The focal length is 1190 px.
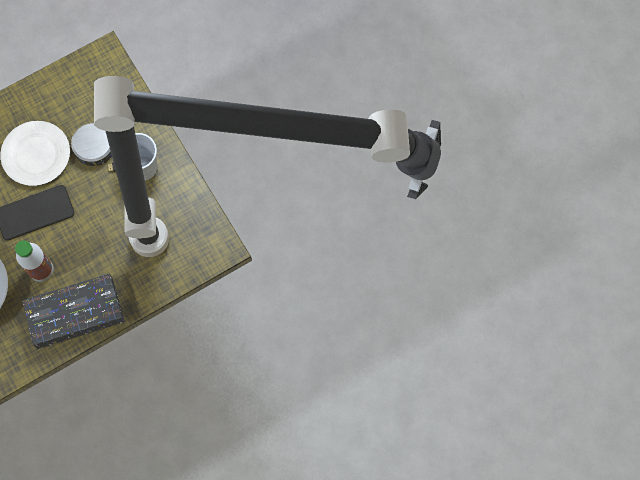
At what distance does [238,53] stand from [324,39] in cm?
25.3

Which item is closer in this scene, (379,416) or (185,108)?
(185,108)

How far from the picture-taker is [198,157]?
3363 mm

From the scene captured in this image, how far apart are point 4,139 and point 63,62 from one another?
0.205 meters

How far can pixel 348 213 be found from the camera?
331.3cm

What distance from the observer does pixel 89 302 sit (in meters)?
2.307

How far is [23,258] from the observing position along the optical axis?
2.237 meters

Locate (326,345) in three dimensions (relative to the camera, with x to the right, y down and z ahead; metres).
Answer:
(0.017, 0.283, 3.203)

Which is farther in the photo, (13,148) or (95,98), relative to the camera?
(13,148)

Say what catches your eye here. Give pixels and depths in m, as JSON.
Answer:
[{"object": "can", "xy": [91, 145], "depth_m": 2.405}, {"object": "box", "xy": [73, 311], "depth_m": 2.302}]

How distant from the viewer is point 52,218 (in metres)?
2.388

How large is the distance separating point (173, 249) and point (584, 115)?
150.7 centimetres

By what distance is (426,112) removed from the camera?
133.92 inches

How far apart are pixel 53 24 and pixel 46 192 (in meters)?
1.227

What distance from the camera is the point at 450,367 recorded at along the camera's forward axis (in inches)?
125.36

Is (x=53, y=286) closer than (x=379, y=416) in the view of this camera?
Yes

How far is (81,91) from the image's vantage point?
247.9 cm

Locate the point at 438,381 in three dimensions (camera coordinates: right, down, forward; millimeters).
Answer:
(315, 376, 3173)
